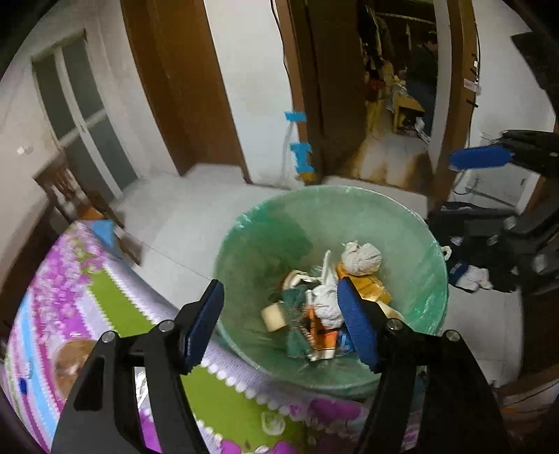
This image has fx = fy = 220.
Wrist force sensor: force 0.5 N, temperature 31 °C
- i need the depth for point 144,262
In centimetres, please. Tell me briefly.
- The camera is separated from point 144,262 by 121.3 cm.
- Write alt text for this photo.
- Dark gripper fingers in front of a tub of mixed items on a patterned cloth.
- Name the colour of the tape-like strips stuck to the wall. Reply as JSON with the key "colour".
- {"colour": "blue"}
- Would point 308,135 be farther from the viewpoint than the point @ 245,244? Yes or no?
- yes
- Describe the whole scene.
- A round, open tub holding a jumble of crumpled and wrapped-looking items stands on a bright floral cloth. Two dark gripper fingers reach in from the bottom edge, and part of another black robot arm is visible on the right. Behind them is a room with pale walls, a light floor and dark wooden door frames.
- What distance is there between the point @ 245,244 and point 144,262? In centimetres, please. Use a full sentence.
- As the crow flies, the point @ 245,244 to point 144,262 is 131.2 cm.
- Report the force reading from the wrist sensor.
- 0.5 N
